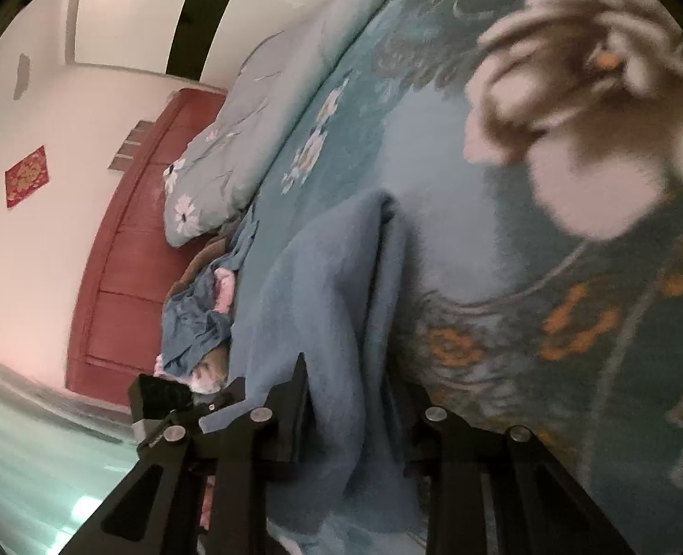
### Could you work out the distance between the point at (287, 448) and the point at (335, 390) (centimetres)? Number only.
3.1

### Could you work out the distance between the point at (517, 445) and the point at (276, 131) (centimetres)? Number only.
64.8

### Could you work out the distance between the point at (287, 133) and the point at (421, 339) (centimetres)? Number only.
57.6

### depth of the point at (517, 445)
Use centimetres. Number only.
5.7

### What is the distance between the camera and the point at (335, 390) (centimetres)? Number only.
9.3

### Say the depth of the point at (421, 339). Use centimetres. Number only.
11.8

